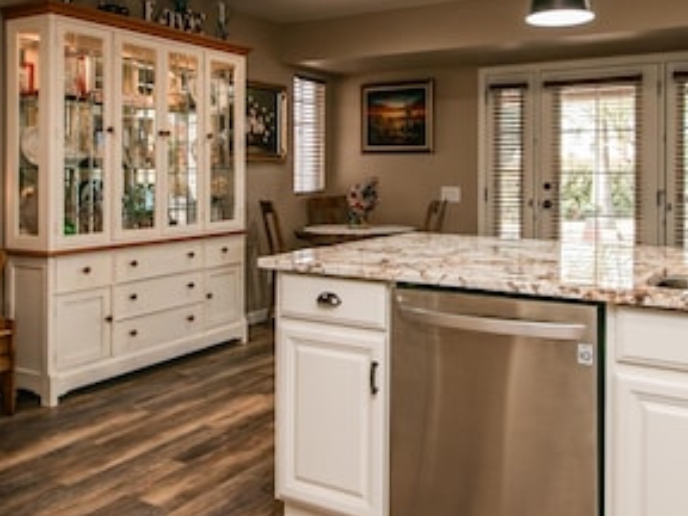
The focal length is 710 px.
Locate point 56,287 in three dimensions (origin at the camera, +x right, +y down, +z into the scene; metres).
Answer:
(-1.53, 0.14, 3.96)

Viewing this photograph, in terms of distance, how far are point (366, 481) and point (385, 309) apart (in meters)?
0.57

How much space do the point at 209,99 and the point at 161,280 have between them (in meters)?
1.26

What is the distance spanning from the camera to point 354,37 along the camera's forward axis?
5.57 m

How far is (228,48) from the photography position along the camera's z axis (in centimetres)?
491

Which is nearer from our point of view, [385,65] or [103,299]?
[103,299]

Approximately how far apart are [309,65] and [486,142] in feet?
5.48

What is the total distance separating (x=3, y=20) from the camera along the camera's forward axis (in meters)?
3.94

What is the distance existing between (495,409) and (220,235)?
326cm

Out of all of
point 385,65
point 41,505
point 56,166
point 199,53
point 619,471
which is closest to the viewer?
point 619,471

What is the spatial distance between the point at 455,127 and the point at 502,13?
1.31 meters

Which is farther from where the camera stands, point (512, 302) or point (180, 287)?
point (180, 287)

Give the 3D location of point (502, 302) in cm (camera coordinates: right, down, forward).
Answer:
(46, 12, 205)

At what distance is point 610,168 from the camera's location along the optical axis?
17.4 feet

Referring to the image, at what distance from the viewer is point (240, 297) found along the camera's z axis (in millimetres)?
5267

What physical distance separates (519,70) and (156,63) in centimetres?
287

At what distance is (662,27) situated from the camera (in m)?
4.23

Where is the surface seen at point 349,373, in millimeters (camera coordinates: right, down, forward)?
(26, 367, 2385)

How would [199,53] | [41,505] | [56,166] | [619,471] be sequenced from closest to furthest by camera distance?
[619,471], [41,505], [56,166], [199,53]

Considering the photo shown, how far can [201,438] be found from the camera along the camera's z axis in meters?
3.48

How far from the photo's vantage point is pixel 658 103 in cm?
504

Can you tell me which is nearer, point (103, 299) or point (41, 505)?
point (41, 505)

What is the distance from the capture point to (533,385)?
2.03 meters
